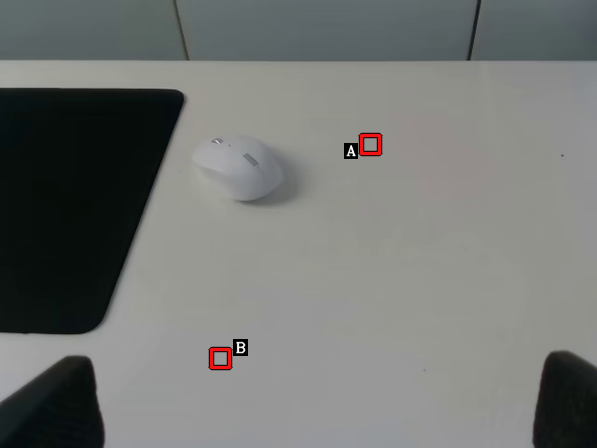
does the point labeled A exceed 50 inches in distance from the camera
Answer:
no
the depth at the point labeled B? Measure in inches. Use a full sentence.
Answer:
The distance from the camera to the point labeled B is 16.2 inches.
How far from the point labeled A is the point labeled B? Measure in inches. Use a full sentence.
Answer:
As the crow flies, the point labeled B to the point labeled A is 10.3 inches.
